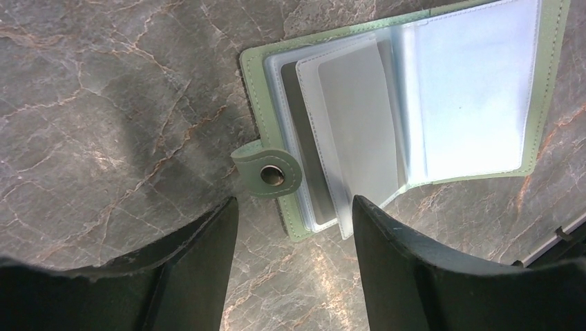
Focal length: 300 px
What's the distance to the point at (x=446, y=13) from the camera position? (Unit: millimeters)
It's about 147 mm away.
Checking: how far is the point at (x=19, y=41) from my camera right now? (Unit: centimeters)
10.4 cm from the camera.
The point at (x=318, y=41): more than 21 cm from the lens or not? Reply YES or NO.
NO.
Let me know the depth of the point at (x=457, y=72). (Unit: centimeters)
It's about 15.7 cm away.
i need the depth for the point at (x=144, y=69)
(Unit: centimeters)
It's about 12.1 cm away.
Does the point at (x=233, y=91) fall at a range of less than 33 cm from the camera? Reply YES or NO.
YES.
